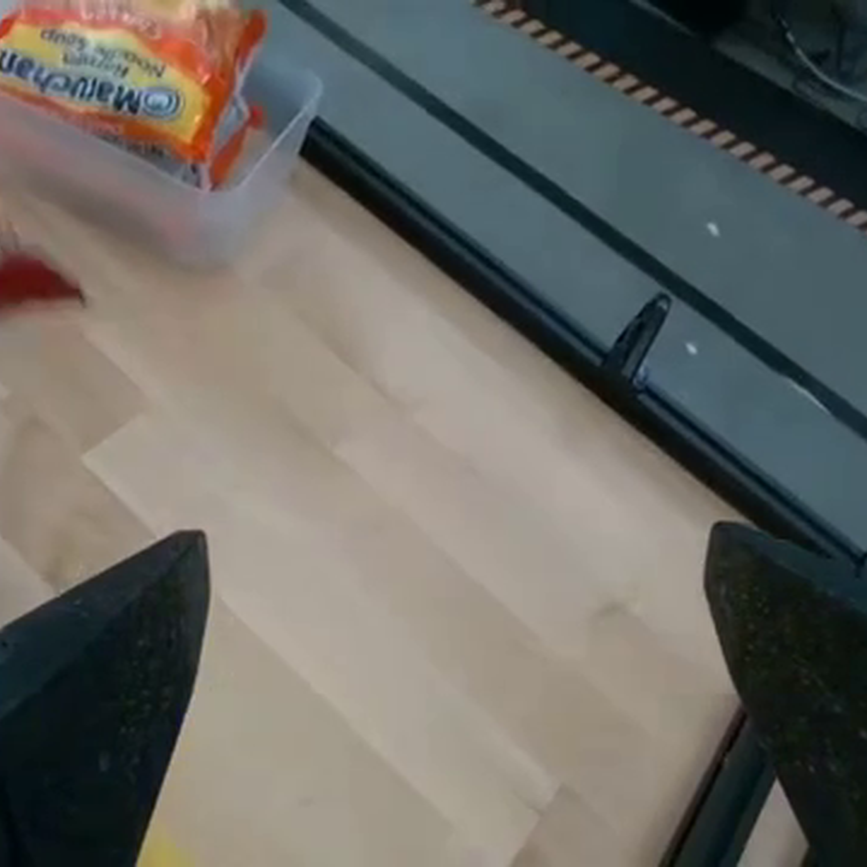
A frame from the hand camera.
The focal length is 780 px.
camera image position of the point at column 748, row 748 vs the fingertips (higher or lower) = lower
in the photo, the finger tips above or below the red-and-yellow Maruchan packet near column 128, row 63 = below
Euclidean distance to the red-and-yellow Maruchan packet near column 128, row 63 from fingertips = 14.6 in
